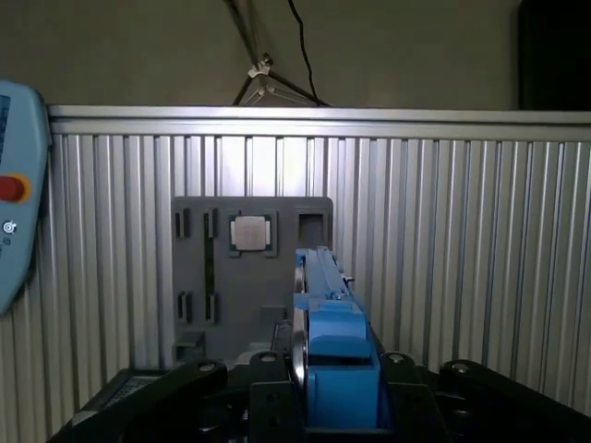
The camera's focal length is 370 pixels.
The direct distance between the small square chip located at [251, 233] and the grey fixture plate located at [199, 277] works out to 94 millimeters.
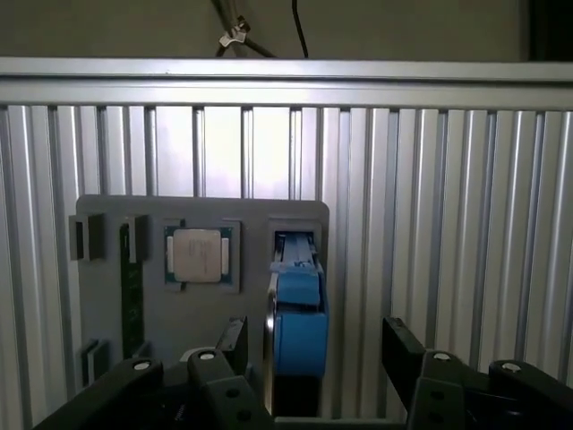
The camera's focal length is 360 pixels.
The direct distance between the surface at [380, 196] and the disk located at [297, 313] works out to 177 millimeters.
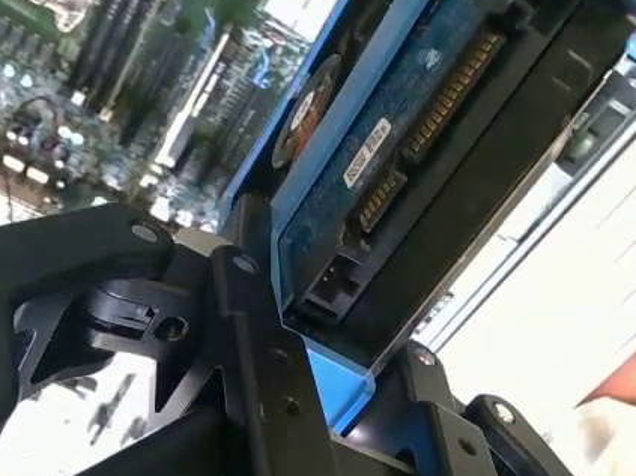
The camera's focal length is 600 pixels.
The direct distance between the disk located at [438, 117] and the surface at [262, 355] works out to 53 millimeters.
